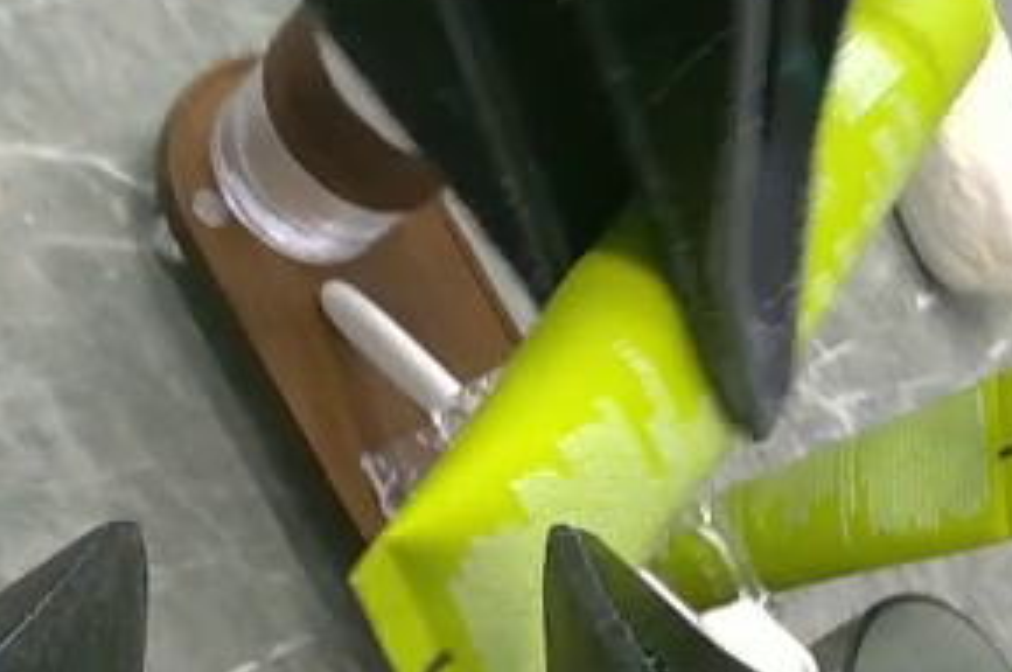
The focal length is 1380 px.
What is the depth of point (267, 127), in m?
0.399
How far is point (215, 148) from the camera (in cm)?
42.6
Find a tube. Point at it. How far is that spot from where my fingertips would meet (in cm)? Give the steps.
Where the fingertips would meet: pixel (336, 559), depth ≈ 14.9 cm
Tube: pixel (926, 484), depth ≈ 34.3 cm
Forward = object depth - fingertip depth = 34.3 - 14.9 = 19.4 cm
Right of the fingertips ≈ 14.0 cm
Down from the fingertips ≈ 0.6 cm
Straight-line distance = √(forward² + right² + down²) = √(19.4² + 14.0² + 0.6²) = 23.9 cm
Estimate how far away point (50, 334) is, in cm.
40.3
